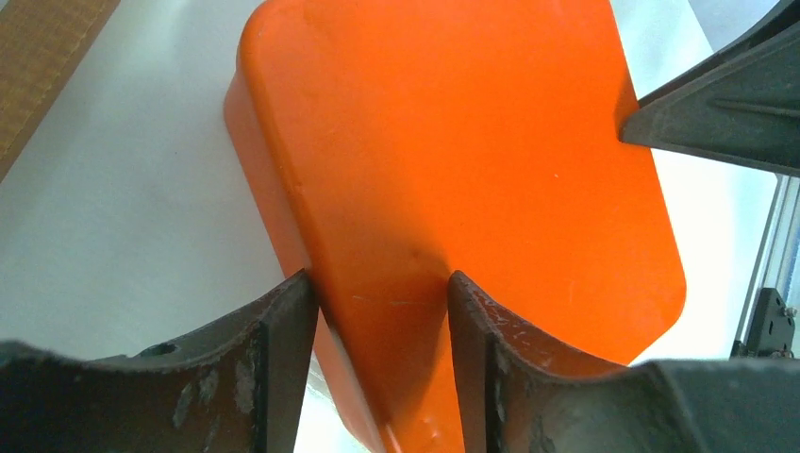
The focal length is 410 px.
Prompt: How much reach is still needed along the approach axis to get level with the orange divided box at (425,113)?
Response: around 1.3 in

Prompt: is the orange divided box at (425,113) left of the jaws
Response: no

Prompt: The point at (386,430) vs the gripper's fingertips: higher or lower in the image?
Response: lower

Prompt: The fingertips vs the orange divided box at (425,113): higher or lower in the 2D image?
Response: lower

